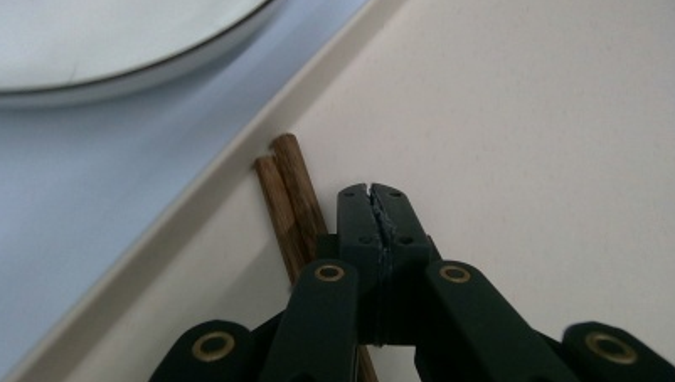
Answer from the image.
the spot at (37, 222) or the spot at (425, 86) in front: The spot at (37, 222).
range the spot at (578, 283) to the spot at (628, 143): 6.2 cm.
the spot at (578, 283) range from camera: 11.8 cm.
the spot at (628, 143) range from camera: 13.9 cm.
